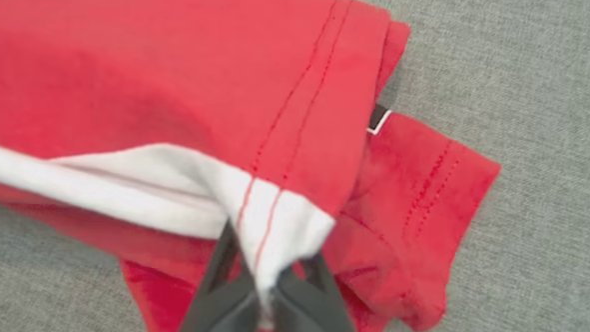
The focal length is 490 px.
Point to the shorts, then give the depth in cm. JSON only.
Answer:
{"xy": [8, 80], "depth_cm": 13.1}

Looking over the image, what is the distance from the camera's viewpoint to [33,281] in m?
0.170

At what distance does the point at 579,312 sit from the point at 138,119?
0.146m

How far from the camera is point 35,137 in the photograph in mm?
129

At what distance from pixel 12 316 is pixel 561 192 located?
7.73 inches

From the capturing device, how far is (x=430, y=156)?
16.4 centimetres

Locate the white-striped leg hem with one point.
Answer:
(272, 235)

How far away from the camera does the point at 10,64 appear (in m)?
0.131

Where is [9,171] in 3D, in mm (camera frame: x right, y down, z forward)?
(-74, 1, 121)

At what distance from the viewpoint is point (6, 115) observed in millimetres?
131

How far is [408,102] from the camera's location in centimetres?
18.7

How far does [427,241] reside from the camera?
0.528 ft

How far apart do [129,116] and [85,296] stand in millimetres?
82

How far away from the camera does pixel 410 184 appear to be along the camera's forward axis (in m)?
0.160

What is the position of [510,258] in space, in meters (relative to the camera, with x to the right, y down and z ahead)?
(0.070, 0.030, 0.167)
